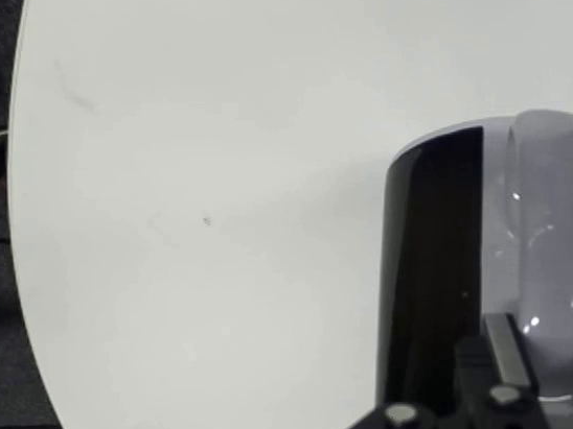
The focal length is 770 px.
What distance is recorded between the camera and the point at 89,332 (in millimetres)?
430

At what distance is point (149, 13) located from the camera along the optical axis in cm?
29.9

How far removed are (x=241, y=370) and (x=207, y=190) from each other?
12.0 centimetres

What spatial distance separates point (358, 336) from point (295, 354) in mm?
39

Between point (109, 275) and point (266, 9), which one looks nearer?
point (266, 9)

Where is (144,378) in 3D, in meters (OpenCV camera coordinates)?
(-0.078, 0.093, 0.444)

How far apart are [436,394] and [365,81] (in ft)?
0.48

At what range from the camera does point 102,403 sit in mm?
473

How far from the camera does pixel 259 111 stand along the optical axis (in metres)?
0.31

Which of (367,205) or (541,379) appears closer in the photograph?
(541,379)

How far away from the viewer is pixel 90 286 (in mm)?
404

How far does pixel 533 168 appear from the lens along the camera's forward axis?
17.3cm

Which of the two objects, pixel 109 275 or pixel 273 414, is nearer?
pixel 109 275

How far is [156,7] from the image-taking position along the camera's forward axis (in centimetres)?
29.7

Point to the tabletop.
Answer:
(224, 111)

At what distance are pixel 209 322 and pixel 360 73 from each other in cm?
16.7

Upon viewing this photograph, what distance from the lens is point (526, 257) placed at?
0.529ft

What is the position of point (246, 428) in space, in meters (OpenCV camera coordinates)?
(-0.023, 0.126, 0.451)
